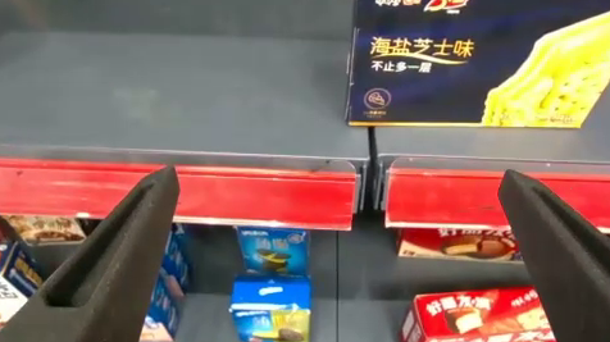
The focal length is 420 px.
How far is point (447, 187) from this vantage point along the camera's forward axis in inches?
10.56

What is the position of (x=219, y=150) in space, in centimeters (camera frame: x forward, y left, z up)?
(27.6, 5.5, 1.3)

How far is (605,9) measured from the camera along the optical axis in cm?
22.4

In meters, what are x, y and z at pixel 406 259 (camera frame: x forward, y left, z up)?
(0.670, -0.166, -0.145)

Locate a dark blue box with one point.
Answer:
(506, 48)

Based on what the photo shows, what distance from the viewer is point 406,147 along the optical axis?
27.5 cm

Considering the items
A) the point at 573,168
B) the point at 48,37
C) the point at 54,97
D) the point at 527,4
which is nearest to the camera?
the point at 527,4

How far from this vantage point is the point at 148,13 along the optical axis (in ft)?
1.287

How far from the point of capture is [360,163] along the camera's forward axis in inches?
10.72

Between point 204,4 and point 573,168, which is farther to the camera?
point 204,4

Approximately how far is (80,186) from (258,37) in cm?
18.6

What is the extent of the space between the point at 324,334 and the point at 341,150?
40.3 cm

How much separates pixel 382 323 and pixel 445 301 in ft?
0.419

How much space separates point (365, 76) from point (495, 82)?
81 millimetres

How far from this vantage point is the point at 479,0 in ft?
0.735

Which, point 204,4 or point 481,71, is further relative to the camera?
point 204,4

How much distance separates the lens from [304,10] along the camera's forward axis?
39.0 cm

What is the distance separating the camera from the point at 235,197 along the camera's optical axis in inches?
10.89
